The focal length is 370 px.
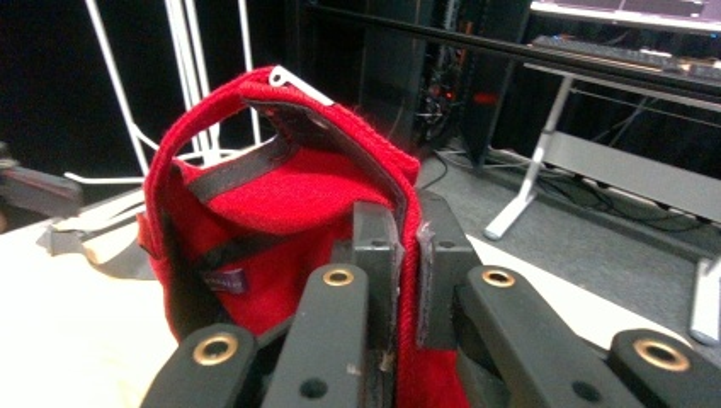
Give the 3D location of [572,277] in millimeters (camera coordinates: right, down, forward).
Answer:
(823, 288, 1423)

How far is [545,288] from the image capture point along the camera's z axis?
52.5 centimetres

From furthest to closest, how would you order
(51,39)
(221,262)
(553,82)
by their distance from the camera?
1. (553,82)
2. (51,39)
3. (221,262)

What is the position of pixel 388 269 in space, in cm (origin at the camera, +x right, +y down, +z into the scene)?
(0.6, 1.4, 7.8)

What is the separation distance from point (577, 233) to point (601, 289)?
0.348 metres

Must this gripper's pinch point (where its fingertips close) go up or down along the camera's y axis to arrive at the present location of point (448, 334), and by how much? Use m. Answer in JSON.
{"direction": "down", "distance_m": 0.022}

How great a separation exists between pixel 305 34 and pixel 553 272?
54.18 inches

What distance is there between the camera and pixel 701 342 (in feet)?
3.957

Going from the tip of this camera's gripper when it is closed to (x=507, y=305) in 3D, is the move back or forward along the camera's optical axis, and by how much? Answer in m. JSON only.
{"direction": "back", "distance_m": 0.050}

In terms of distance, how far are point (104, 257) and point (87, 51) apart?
2.647 feet

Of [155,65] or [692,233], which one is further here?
[692,233]

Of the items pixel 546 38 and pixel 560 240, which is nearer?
pixel 546 38

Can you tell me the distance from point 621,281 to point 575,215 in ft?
1.438

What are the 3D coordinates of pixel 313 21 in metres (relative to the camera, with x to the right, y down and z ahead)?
(-0.189, -0.750, 1.514)

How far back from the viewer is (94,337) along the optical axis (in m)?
0.408

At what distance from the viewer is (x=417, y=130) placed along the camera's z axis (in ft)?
6.474

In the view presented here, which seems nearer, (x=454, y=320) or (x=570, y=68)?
(x=454, y=320)

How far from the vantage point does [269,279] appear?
0.163 meters

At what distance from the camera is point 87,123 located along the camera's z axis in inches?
42.35

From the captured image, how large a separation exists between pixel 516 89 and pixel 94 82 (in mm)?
1893

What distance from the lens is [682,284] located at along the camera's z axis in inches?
56.61

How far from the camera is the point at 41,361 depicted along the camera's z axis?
15.01 inches

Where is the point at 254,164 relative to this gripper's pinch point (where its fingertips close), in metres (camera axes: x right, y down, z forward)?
(-0.049, -0.022, 0.030)

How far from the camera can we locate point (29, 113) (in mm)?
972

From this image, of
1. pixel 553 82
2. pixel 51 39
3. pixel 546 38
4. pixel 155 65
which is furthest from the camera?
pixel 553 82

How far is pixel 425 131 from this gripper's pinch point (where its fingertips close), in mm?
2015

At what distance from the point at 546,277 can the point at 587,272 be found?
3.669 feet
